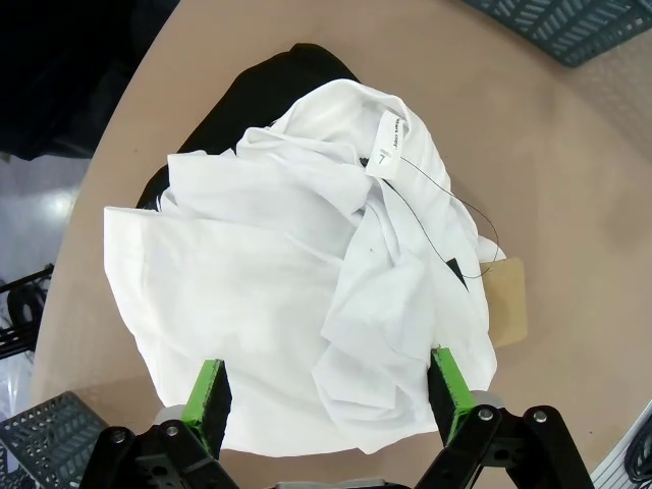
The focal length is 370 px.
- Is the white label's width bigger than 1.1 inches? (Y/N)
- N
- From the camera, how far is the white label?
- 6.7 inches
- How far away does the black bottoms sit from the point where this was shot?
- 9.1 inches
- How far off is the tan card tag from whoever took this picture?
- 8.1 inches
